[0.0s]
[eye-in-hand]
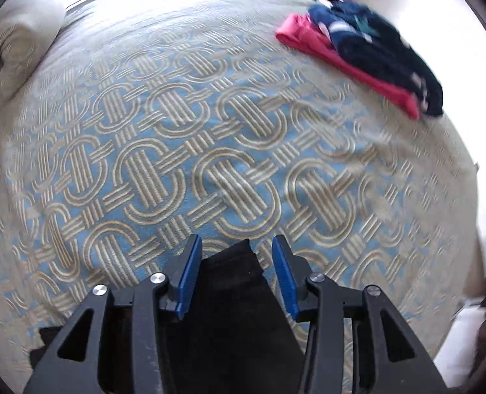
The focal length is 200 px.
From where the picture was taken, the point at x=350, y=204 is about 18 centimeters away.
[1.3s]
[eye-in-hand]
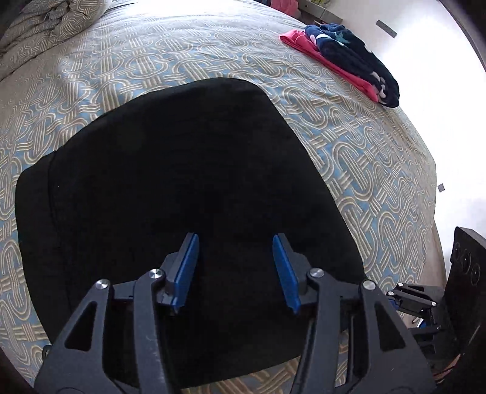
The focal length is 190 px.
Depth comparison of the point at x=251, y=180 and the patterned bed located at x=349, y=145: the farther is the patterned bed located at x=349, y=145.
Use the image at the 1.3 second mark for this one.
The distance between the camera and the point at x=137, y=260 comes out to 11 centimeters.
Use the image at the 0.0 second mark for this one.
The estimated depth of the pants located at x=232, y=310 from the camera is 13 centimeters.
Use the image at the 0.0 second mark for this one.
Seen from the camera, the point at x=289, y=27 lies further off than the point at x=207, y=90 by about 6 centimeters.
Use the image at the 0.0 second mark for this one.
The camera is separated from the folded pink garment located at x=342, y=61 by 24 centimeters.
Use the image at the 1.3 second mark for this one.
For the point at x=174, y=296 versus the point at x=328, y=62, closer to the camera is the point at x=174, y=296.
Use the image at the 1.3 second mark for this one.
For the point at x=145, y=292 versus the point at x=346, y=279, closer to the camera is the point at x=145, y=292.
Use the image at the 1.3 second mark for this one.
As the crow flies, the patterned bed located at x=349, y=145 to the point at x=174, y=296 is 27 centimeters.
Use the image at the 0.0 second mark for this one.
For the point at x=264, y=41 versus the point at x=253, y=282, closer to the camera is the point at x=253, y=282.
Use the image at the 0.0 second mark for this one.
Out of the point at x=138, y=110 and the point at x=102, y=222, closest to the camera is the point at x=102, y=222.
